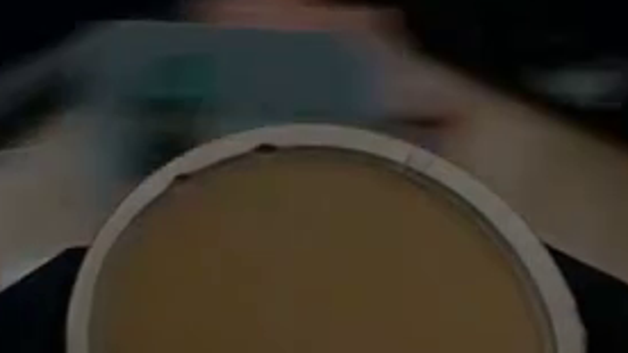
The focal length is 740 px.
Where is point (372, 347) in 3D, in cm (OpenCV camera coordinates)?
(0.6, 2.0, 8.7)

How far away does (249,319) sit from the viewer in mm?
88

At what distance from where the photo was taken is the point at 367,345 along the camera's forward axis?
0.287 ft

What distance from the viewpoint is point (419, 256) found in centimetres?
9.4

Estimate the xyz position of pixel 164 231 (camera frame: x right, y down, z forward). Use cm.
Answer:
(-1.9, 0.7, 9.4)

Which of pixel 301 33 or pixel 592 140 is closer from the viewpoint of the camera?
pixel 301 33

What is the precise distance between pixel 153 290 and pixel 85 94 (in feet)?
1.470

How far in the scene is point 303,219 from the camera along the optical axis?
0.315 ft

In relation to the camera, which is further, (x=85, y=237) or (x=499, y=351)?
(x=85, y=237)

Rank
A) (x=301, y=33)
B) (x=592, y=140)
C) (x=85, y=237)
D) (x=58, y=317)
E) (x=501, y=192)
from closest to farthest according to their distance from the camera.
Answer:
(x=58, y=317), (x=85, y=237), (x=301, y=33), (x=501, y=192), (x=592, y=140)

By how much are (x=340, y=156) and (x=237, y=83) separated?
45.0 cm

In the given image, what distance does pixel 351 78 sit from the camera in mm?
524

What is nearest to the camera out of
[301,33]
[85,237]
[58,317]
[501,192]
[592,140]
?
[58,317]

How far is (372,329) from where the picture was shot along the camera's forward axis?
8.9 centimetres

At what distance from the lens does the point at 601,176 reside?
61.3 centimetres

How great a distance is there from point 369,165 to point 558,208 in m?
0.506

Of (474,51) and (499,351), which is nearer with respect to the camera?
(499,351)

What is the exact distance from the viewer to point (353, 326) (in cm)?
8.9

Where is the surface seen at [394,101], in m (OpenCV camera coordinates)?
(0.062, -0.059, 0.588)

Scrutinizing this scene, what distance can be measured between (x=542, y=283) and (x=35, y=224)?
424 mm

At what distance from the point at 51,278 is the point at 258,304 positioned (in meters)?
0.026

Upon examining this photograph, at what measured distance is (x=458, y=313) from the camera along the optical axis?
0.297ft

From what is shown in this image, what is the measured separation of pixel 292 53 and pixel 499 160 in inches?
7.55
